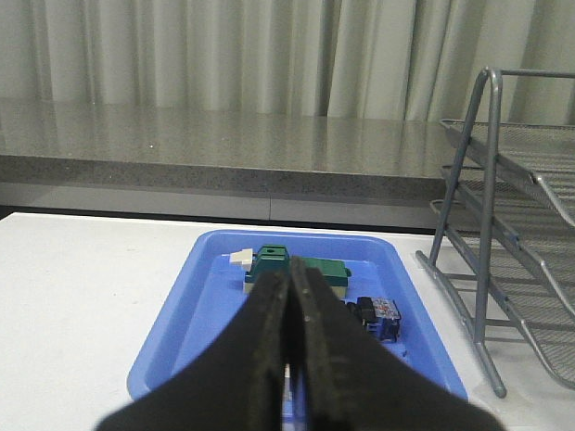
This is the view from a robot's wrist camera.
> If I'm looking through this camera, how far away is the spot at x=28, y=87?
1.320 m
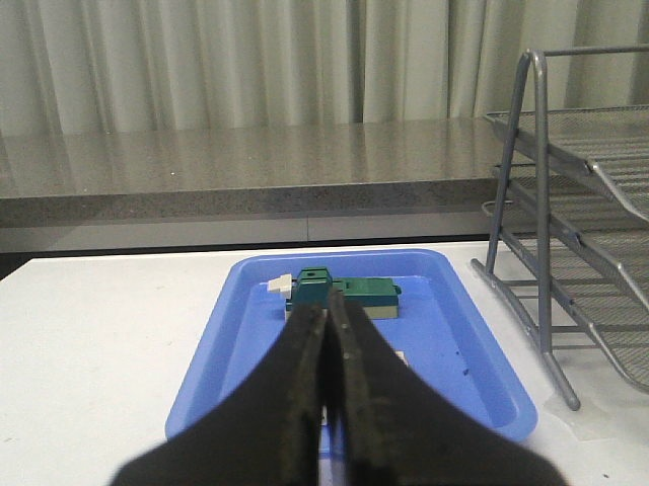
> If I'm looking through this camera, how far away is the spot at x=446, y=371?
0.440 m
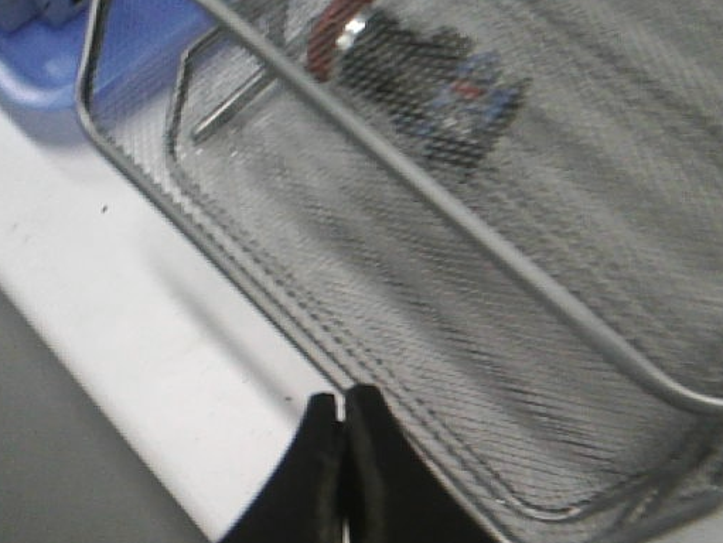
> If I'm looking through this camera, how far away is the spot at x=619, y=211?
0.344 m
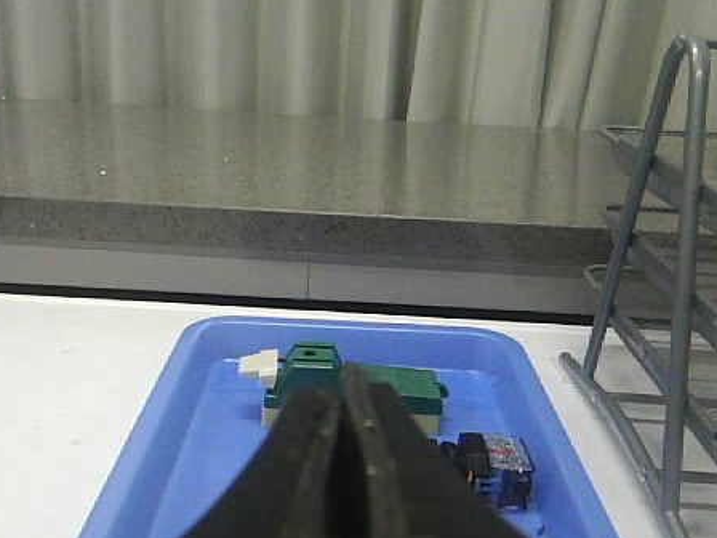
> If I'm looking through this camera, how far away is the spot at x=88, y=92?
1.320 m
